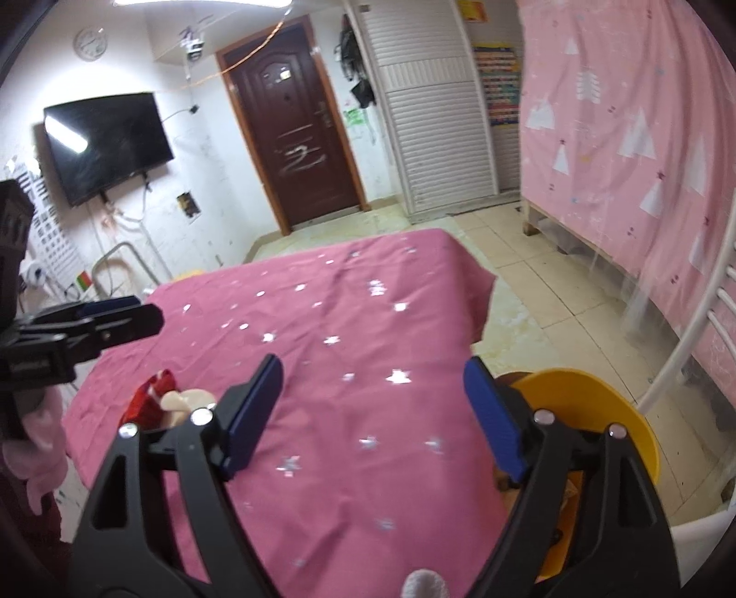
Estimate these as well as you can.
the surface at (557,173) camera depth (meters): 1.10
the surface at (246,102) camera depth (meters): 1.97
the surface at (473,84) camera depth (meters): 1.52
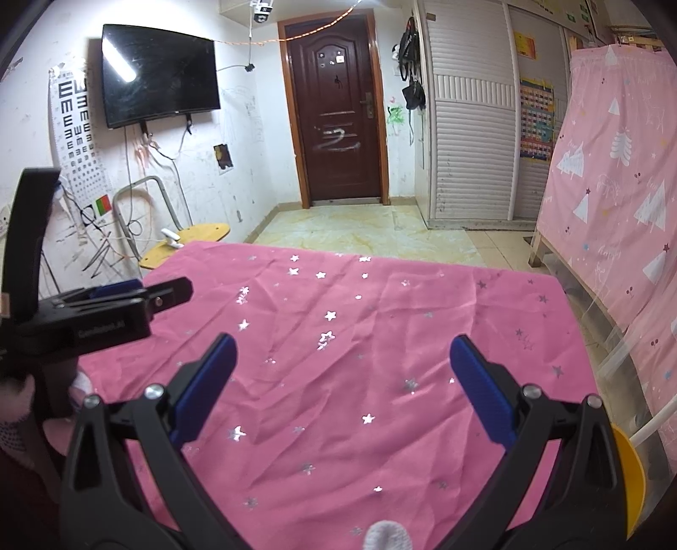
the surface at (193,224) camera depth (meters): 1.35
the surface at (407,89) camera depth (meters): 1.51
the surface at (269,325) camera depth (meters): 0.24
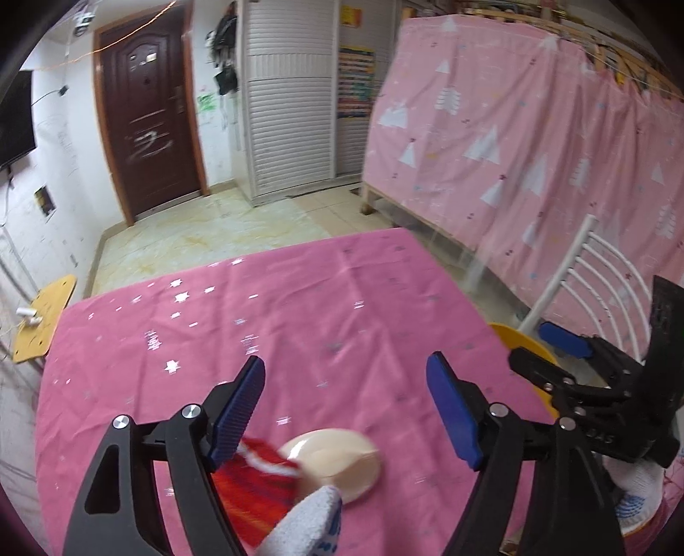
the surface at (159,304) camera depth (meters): 0.26
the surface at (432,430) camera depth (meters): 0.18
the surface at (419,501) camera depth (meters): 0.14
